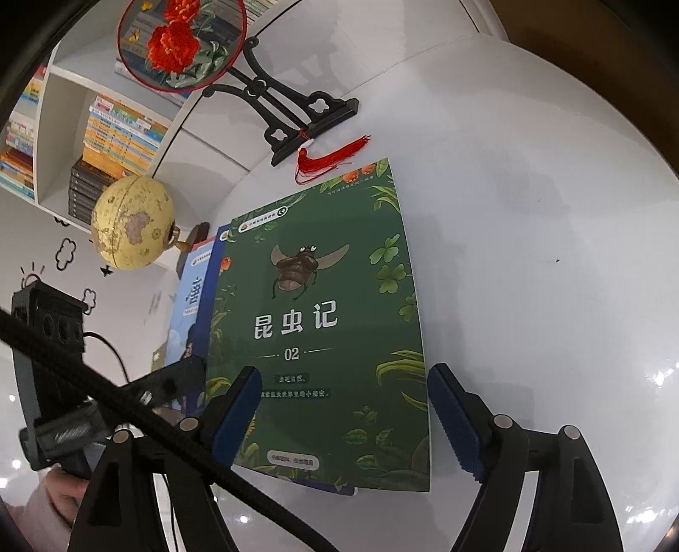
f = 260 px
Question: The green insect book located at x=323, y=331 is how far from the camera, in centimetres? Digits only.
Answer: 15.3

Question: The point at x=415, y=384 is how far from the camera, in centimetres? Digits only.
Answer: 11.7

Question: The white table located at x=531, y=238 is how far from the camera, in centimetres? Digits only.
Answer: 10.5

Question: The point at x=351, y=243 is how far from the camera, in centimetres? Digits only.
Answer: 16.8

